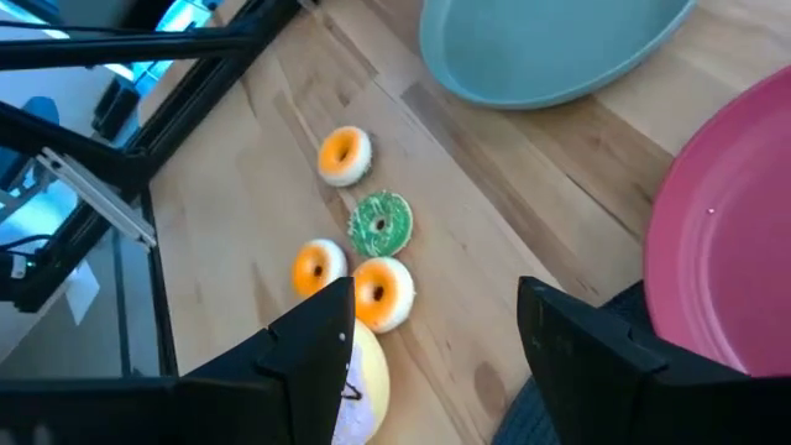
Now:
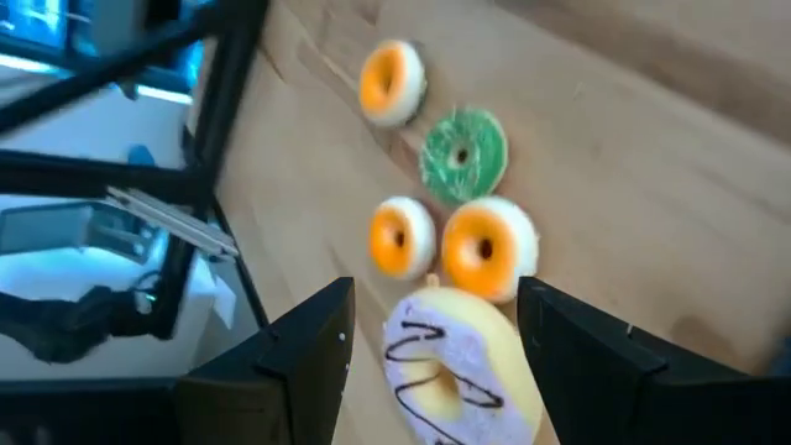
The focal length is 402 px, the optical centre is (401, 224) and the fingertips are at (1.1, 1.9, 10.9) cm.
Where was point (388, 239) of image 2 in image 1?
[309, 268]
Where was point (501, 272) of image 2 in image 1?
[384, 311]
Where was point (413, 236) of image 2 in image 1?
[329, 271]
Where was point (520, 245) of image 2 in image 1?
[402, 296]
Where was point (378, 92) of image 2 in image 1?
[334, 158]
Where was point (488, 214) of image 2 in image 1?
[387, 270]
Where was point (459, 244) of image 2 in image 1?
[361, 285]
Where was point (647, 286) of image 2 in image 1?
[468, 338]
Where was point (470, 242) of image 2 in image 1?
[369, 286]
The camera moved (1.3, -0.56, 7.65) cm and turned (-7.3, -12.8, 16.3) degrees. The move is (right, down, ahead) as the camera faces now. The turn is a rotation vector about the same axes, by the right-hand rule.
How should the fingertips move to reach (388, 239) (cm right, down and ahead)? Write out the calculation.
Match in image 1: (309, 268)
Lens distortion: small
Without the rotation = (309, 268) rotated by (7.3, 12.8, -16.3) degrees = (408, 227)
Parallax in x = 408 - 388 = 20 px
Pixels from centre = 408 - 401 = 7 px
Depth = (focal length · move right - pixels from centre · move ahead) / parallax = (402 · 1.3 - 7 · 7.65) / 20 = (522.6 - 53.55) / 20 = 469.05 / 20 = 23.5 cm
Right of the camera = (x - centre x) · depth / focal length = (388 - 401) · 23.5 / 402 = -0.8 cm
Down from the camera = (y - centre y) · depth / focal length = (239 - 224) · 23.5 / 402 = 0.9 cm
From the fingertips = (right, down, depth) - fingertips = (-0.8, 0.9, 23.5) - (1.1, 1.9, 10.9) = (-1.9, -1.0, 12.6) cm
Would closing now pinch that exact spot? no
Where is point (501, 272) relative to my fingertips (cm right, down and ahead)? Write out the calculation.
Match in image 1: (384, 311)
Lens distortion: small
Without the rotation = (384, 311) rotated by (7.3, 12.8, -16.3) degrees = (491, 249)
Parallax in y = 249 - 272 = -23 px
Pixels from centre = 249 - 224 = 25 px
Depth = (focal length · move down - pixels from centre · move ahead) / parallax = (402 · (-0.56) - 25 · 7.65) / (-23) = (-225.12 - 191.25) / (-23) = -416.37 / (-23) = 18.1 cm
Right of the camera = (x - centre x) · depth / focal length = (501 - 401) · 18.1 / 402 = 4.5 cm
Down from the camera = (y - centre y) · depth / focal length = (272 - 224) · 18.1 / 402 = 2.2 cm
From the fingertips = (right, down, depth) - fingertips = (4.5, 2.2, 18.1) - (1.1, 1.9, 10.9) = (3.4, 0.3, 7.2) cm
Would closing now pinch that exact spot? no
